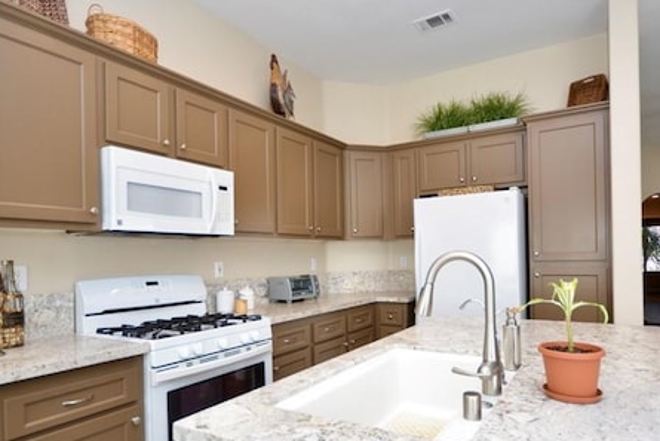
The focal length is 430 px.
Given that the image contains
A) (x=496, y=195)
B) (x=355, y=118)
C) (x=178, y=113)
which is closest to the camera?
(x=178, y=113)

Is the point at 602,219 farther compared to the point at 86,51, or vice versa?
the point at 602,219

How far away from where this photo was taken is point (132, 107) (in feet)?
7.56

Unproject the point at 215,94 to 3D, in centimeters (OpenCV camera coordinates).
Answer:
(-67, -74, 274)

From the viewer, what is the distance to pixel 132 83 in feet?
7.61

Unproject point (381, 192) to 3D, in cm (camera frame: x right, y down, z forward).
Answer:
(50, -25, 402)

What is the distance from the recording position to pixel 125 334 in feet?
6.84

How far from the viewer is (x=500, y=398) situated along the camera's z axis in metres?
0.95

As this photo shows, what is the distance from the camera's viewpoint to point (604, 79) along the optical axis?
3085 mm

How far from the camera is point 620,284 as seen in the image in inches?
102

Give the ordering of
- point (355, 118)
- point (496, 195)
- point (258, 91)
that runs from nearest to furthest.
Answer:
point (496, 195) → point (258, 91) → point (355, 118)

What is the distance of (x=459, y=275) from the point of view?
9.98ft

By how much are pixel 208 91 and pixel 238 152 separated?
1.31ft

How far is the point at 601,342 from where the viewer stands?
1455 mm

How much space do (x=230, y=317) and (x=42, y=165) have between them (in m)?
1.18

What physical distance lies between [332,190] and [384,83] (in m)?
1.39

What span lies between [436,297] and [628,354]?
1.89 m

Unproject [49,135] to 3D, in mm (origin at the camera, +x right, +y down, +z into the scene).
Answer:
(-1167, -346, 1970)

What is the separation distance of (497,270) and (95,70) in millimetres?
2565

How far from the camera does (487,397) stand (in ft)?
3.19

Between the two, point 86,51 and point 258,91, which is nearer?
point 86,51

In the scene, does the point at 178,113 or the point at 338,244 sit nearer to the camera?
the point at 178,113

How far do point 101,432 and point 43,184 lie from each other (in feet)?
3.41
